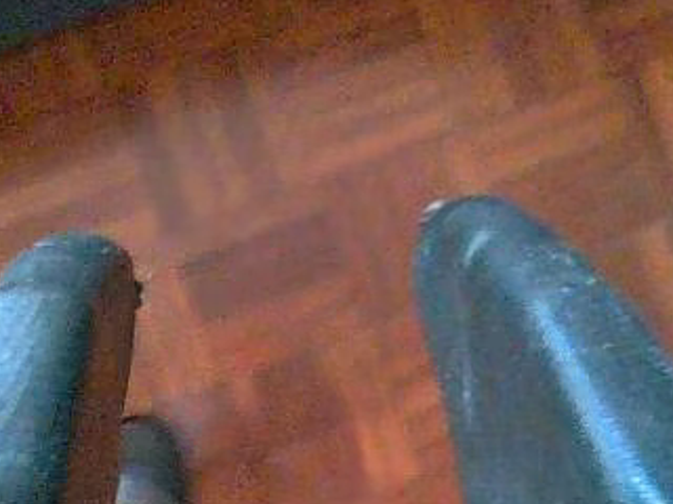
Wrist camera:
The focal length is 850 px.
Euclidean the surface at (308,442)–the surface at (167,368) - 126 mm
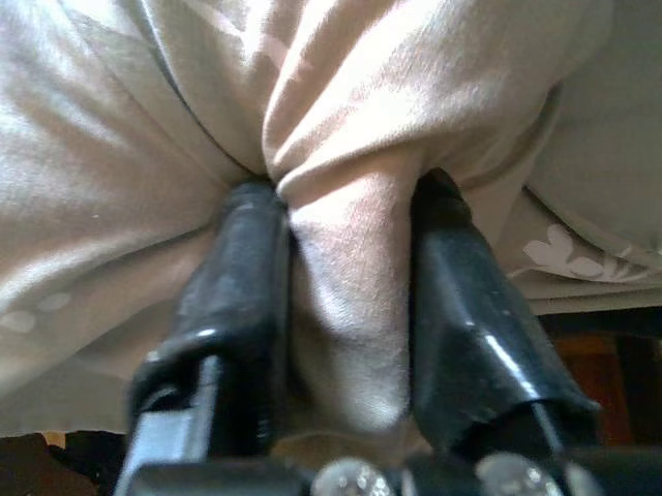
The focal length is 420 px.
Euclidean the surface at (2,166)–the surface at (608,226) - 191 mm
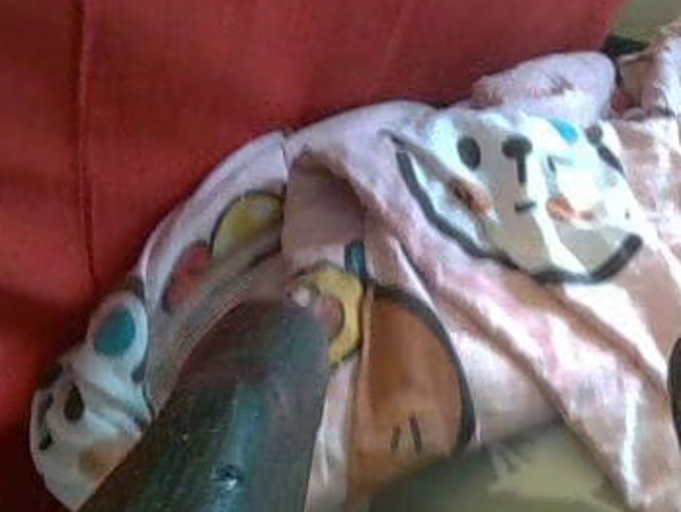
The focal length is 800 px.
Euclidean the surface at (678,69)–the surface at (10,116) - 623 mm
